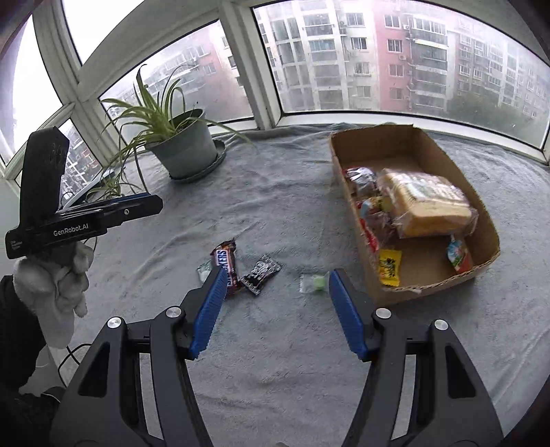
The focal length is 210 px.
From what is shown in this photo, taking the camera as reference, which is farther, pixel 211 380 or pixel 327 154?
pixel 327 154

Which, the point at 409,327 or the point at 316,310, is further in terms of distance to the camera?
the point at 316,310

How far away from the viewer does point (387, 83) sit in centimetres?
33.6

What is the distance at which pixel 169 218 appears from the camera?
370 millimetres

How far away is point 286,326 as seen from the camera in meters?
0.208

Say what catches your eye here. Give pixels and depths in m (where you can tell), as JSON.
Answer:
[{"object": "bread bag", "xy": [426, 206], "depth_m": 0.178}, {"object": "cardboard box", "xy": [481, 223]}]

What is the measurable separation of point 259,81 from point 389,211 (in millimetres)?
363

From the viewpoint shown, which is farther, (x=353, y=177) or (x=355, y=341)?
(x=353, y=177)

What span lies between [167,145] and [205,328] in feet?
1.210

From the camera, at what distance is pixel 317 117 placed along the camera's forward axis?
440 millimetres

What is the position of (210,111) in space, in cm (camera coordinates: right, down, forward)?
(-18.0, -29.1, 51.4)

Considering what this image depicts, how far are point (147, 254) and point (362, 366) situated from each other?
368 millimetres

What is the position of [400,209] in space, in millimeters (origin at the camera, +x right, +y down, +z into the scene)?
(127, -8, 191)

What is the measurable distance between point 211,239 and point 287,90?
0.365 meters

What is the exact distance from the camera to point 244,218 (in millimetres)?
323

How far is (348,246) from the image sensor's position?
25.1cm

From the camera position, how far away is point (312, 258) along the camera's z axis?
9.98 inches

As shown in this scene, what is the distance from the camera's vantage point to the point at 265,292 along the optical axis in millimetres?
240
